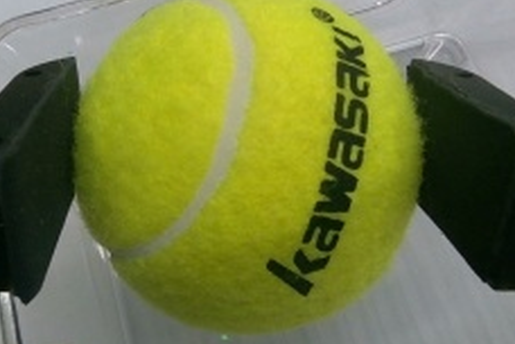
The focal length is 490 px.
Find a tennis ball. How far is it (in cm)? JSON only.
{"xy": [247, 157], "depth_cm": 8.1}
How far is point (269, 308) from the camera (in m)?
0.089
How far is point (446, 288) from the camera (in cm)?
15.9
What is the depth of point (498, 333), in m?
0.152
